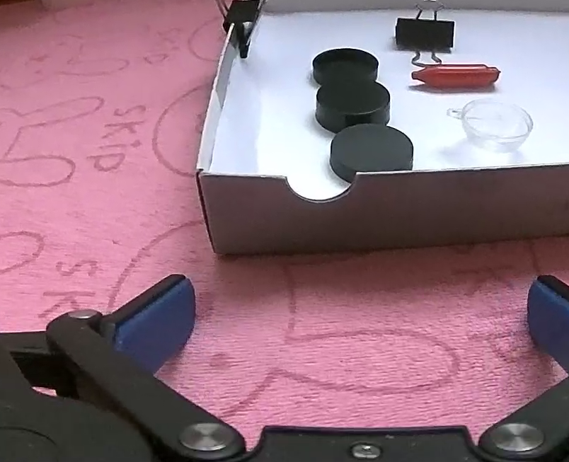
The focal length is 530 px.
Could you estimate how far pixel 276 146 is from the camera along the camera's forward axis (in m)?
0.221

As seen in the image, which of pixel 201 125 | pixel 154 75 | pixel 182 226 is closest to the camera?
pixel 182 226

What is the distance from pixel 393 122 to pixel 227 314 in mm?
120

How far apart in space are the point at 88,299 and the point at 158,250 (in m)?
0.032

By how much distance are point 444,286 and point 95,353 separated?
0.114m

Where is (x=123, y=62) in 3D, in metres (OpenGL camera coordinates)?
(-0.102, 0.100, -0.304)

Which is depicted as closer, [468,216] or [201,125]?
[468,216]

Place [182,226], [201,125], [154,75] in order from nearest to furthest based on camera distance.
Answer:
[182,226]
[201,125]
[154,75]

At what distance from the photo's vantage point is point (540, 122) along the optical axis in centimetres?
22.7

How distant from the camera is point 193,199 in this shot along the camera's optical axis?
0.206m

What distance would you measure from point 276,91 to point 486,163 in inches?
4.24

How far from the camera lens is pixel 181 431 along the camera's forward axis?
6.8 cm

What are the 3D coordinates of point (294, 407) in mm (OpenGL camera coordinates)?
(2, -49, -141)

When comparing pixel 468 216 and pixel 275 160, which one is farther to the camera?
pixel 275 160

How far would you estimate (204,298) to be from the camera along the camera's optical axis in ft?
0.561

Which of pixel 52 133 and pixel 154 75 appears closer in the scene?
pixel 52 133

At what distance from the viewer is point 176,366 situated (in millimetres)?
153

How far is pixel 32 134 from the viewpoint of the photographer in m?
0.253

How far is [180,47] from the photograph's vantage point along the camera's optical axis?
1.016 ft

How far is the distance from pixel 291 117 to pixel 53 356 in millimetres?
169

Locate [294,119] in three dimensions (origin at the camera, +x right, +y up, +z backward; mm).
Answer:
(4, 50, -236)

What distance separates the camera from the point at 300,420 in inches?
5.44

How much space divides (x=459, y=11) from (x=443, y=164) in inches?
6.90
